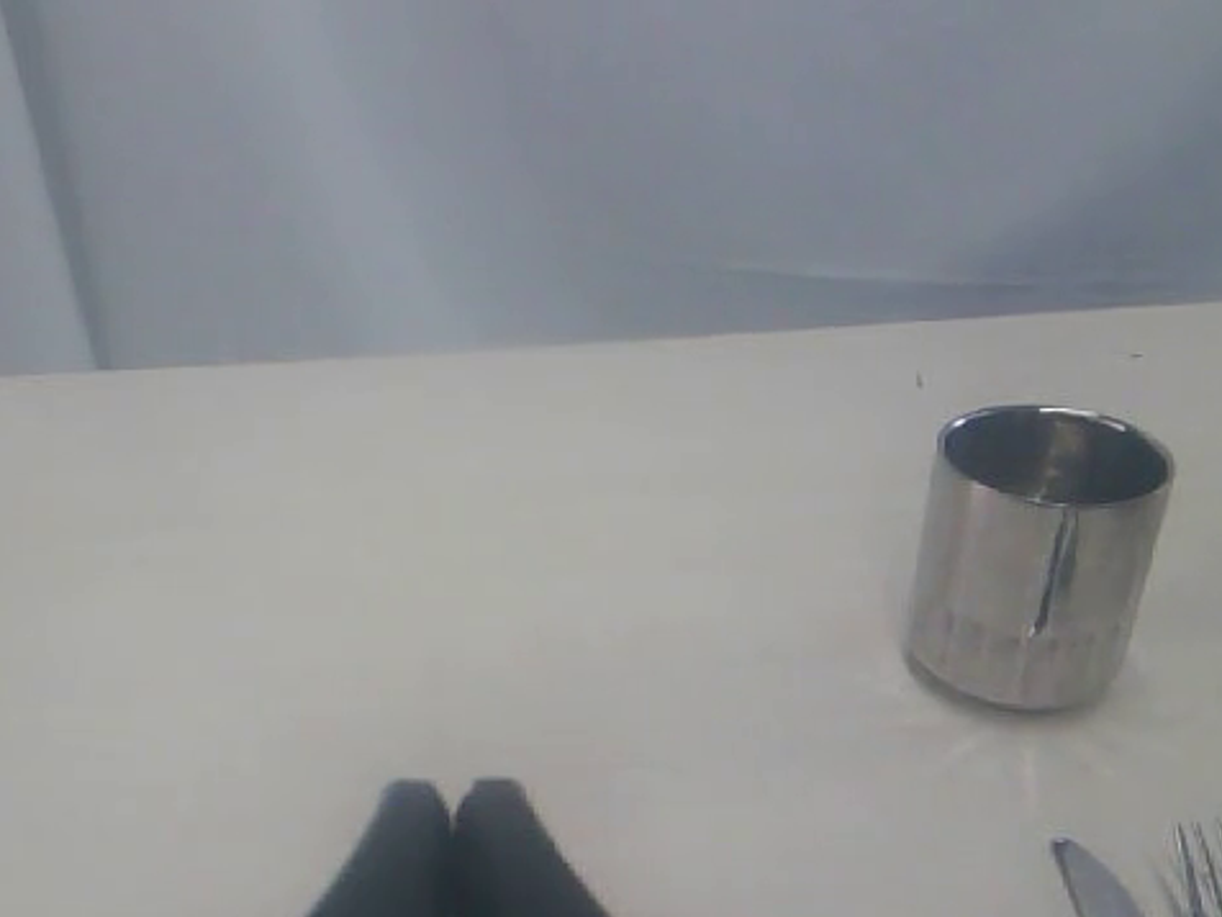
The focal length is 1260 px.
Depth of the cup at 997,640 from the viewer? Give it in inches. ~15.6 in.
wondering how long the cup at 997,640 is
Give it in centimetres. ~10.1 cm.
